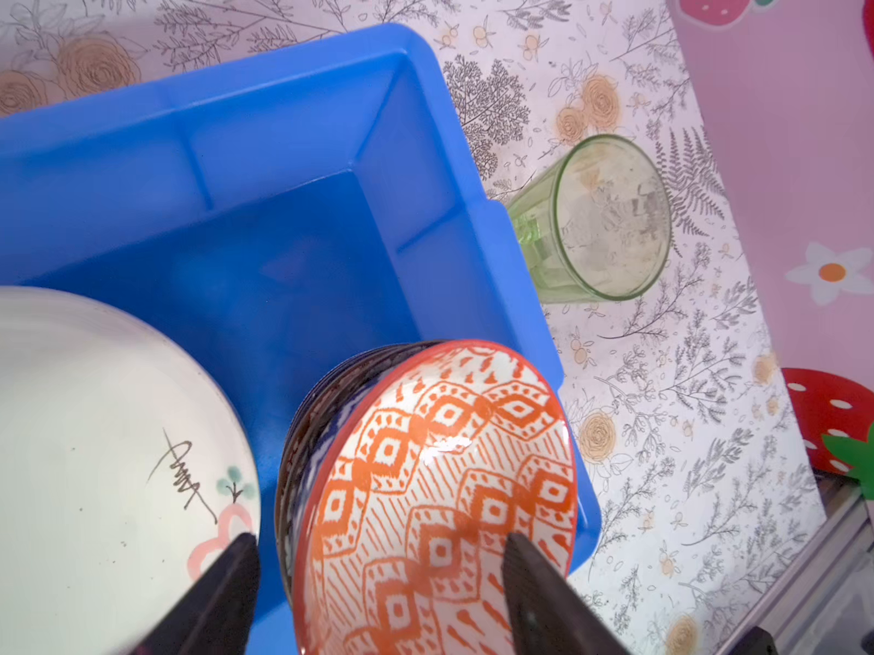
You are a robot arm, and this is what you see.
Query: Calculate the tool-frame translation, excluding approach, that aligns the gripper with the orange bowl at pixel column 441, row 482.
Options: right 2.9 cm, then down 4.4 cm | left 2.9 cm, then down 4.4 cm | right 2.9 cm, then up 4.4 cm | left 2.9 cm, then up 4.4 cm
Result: right 2.9 cm, then down 4.4 cm
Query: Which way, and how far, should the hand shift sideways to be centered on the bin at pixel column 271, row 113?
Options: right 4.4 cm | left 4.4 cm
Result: left 4.4 cm
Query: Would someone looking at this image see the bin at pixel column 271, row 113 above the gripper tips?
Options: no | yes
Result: yes
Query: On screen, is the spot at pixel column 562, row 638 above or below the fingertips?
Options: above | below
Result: below
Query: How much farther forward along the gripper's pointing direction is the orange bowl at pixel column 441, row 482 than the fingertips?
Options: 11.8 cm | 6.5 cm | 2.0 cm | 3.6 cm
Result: 6.5 cm
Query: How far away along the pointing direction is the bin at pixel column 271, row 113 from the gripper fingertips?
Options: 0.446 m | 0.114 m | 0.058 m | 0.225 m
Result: 0.114 m
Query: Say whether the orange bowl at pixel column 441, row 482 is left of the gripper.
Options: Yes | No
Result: No
